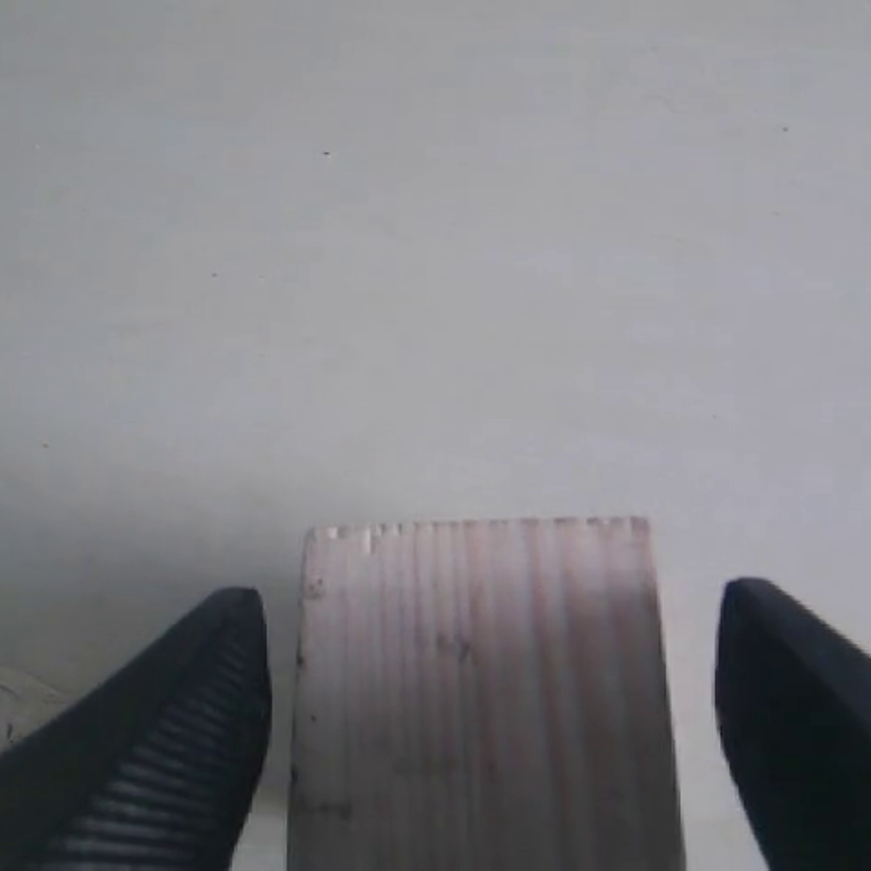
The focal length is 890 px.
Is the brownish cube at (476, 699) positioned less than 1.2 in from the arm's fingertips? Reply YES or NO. YES
